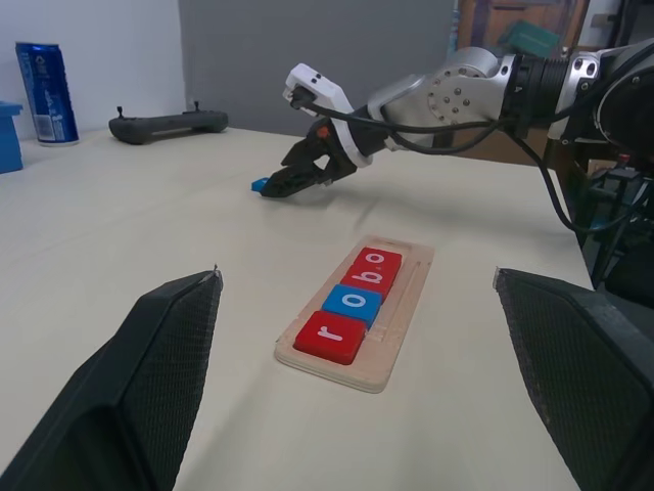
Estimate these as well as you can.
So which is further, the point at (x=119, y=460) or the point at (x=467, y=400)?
the point at (x=467, y=400)
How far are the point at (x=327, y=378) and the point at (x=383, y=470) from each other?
51 mm
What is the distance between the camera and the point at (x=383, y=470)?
154 mm
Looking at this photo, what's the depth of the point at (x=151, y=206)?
397 mm
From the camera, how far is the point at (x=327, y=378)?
195 mm
